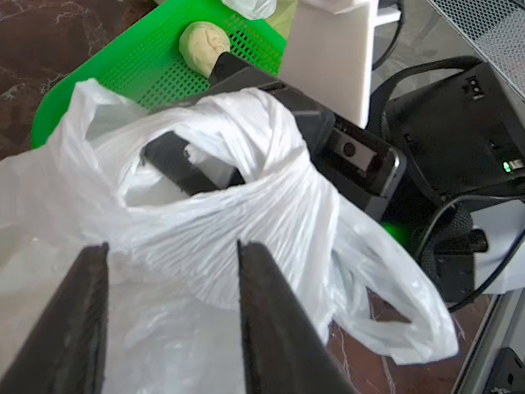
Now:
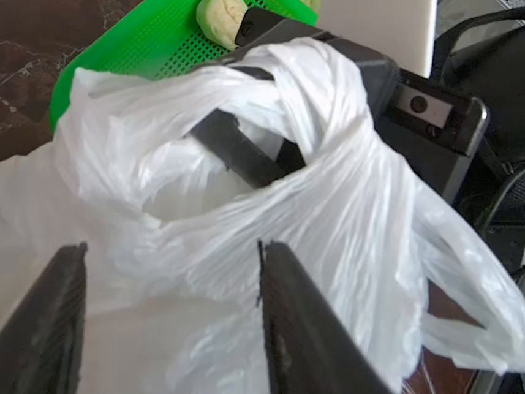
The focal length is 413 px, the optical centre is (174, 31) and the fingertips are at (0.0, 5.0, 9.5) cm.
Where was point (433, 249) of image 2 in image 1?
[364, 257]
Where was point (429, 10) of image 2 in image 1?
[363, 70]
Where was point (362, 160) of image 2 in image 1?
[299, 181]
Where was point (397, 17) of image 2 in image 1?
[338, 73]
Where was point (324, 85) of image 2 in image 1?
[263, 128]
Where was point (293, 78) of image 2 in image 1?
[235, 123]
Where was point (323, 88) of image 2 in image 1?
[262, 131]
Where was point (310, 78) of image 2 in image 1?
[250, 123]
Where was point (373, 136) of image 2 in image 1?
[308, 165]
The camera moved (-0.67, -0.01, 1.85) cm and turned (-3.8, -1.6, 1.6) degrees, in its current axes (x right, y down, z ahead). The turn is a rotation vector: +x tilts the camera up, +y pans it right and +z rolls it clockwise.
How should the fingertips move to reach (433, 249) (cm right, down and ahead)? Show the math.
In image 1: (364, 257)
Lens distortion: small
With the camera's turn undone = (364, 257) rotated by (3.8, 1.6, -1.6) degrees = (377, 220)
Parallax in x = 377 − 433 = -56 px
Pixels from centre = 377 − 174 = 203 px
Depth = (focal length × move right − pixels from centre × move ahead) ÷ parallax = (413 × (-0.67) − 203 × 1.85) ÷ (-56) = (-276.71 − 375.55) ÷ (-56) = -652.26 ÷ (-56) = 11.6 cm
Right of the camera ≈ 7.3 cm
Down from the camera ≈ 5.8 cm
From the fingertips = (right, down, depth) − fingertips = (7.3, 5.8, 11.6) − (0.0, 5.0, 9.5) = (7.3, 0.8, 2.1) cm
Between the fingers? no
